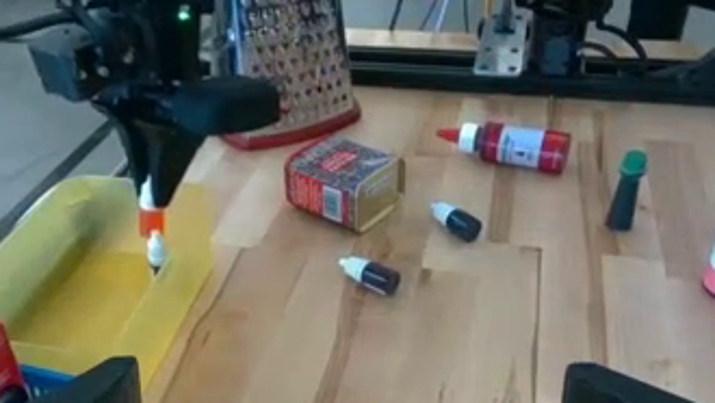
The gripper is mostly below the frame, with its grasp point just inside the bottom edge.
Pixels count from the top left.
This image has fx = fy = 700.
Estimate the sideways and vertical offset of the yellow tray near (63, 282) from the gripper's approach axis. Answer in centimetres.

16.9cm to the left, then 12.1cm down

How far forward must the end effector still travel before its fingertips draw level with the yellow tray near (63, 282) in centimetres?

approx. 35.9cm

